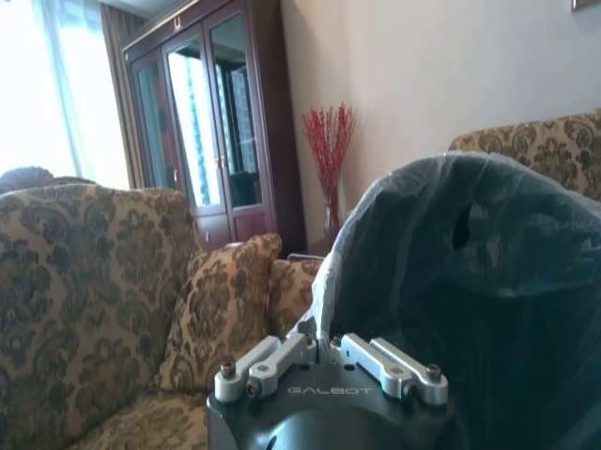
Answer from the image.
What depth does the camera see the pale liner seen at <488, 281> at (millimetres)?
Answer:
~266 millimetres.
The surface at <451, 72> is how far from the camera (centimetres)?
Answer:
~197.1 centimetres.
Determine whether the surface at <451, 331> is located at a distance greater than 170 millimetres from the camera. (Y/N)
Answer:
Y.
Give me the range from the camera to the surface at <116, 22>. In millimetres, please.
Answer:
~2967 millimetres.
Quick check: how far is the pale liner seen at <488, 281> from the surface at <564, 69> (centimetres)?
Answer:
~206.1 centimetres.
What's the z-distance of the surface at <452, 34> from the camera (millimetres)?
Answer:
~1942 millimetres.
